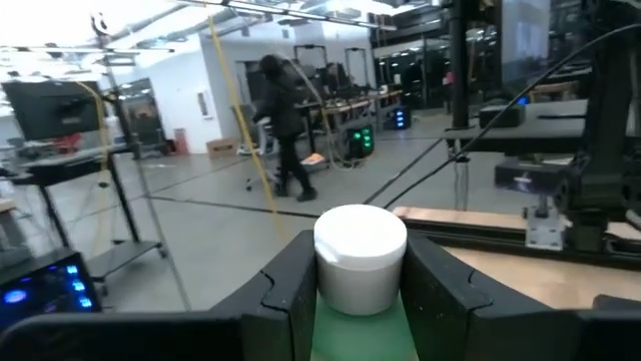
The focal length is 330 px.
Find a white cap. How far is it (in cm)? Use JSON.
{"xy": [360, 257], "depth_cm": 8.2}
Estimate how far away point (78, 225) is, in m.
3.54
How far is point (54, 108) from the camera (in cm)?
210.6
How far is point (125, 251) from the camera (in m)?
2.64
